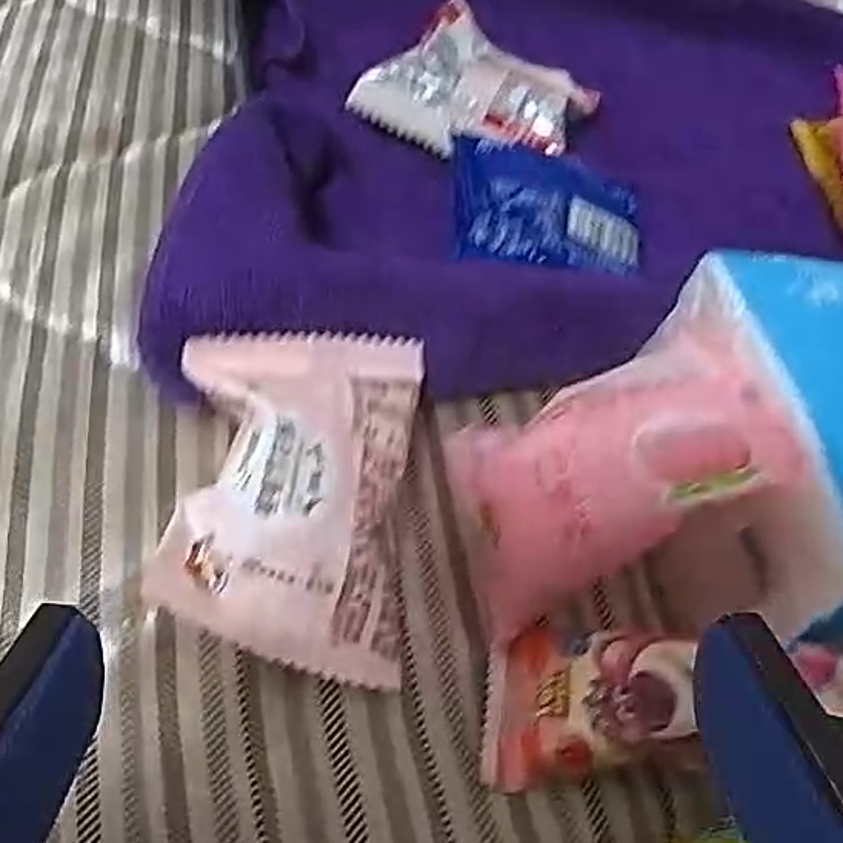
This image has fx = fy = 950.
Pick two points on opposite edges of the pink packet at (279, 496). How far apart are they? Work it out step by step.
True size: about 6.7 cm
Opposite edges: (268, 657), (291, 335)
Size in the image = sqrt((291 - 268)^2 + (657 - 335)^2) = 323 px
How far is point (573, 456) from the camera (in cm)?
18.6
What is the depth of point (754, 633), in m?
0.10
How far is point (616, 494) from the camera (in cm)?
17.8
